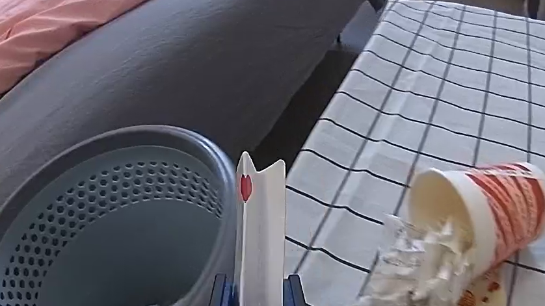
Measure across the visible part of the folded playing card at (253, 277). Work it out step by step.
Actual span ≈ 1.4 cm
Edge pixels: (236, 277), (283, 279)
Apparent span = sqrt((283 - 236)^2 + (279 - 277)^2) = 47 px
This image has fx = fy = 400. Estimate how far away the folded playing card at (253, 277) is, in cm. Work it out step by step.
Distance from the camera = focal length * actual span / apparent span = 400 * 1.4 / 47 = 11.9 cm
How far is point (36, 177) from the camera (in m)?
0.368
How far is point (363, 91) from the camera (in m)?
0.361
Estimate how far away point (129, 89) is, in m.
0.482
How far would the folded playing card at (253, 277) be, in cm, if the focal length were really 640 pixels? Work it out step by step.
Distance from the camera = focal length * actual span / apparent span = 640 * 1.4 / 47 = 19.1 cm
